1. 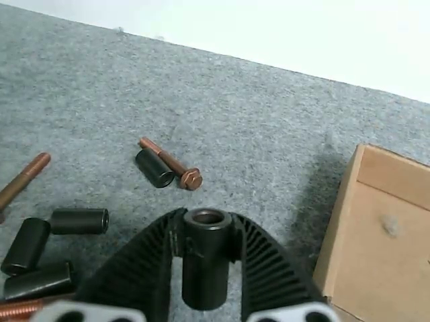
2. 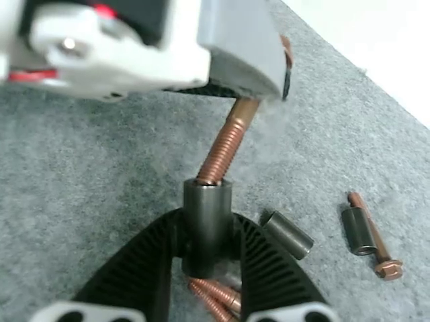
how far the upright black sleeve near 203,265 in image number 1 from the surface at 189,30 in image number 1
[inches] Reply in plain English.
Around 15.1 in.
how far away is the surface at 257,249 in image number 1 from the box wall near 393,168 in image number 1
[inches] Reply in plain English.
Approximately 8.1 in.
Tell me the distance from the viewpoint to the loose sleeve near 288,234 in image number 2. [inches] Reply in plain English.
About 7.9 in.
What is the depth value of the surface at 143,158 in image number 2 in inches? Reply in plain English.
It's roughly 8.5 in from the lens.
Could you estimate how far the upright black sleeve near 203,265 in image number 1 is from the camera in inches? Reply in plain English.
Roughly 4.5 in from the viewpoint.
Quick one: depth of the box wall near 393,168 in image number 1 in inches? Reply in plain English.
Close to 10.2 in.
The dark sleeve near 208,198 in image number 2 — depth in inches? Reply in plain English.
Its depth is about 4.4 in.
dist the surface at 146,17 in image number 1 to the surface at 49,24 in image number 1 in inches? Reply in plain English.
~5.4 in
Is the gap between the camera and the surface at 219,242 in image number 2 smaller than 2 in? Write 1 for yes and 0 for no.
0
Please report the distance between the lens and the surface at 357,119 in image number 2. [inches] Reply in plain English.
Roughly 13.7 in from the viewpoint.
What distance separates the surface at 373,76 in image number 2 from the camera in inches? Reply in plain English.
16.8 in or so.
